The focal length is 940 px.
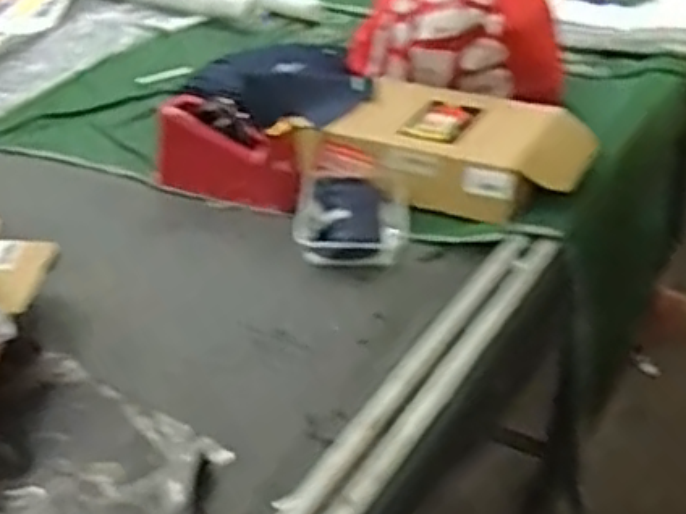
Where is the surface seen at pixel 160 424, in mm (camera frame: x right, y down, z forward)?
(-165, 152, 847)

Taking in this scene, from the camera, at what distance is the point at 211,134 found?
1.193 meters

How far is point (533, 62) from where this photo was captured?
4.468ft

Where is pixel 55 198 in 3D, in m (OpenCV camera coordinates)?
(-0.379, -0.078, 1.218)

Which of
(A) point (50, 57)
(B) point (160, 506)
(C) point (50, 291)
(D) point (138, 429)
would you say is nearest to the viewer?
(B) point (160, 506)

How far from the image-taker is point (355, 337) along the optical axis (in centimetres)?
94.5

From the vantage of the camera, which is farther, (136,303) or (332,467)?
(136,303)

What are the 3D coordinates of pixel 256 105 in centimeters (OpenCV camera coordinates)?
(-12.4, -21.6, 133.0)

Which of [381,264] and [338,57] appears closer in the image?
[381,264]

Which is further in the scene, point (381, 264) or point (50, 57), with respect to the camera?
point (50, 57)

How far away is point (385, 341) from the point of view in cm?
94.7

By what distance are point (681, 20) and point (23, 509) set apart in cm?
139.3

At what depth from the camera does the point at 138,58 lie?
1.585m

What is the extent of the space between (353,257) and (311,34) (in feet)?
2.652

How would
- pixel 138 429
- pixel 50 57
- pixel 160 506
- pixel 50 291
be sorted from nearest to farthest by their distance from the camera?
pixel 160 506 → pixel 138 429 → pixel 50 291 → pixel 50 57

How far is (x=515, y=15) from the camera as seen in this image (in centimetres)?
134.6

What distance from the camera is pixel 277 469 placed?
2.672 feet

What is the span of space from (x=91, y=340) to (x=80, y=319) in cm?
3.0

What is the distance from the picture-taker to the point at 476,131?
47.78 inches

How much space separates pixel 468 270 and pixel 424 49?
0.421m

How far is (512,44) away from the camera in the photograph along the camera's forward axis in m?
1.349

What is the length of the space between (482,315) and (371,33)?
62.0 cm

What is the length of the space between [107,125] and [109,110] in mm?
54
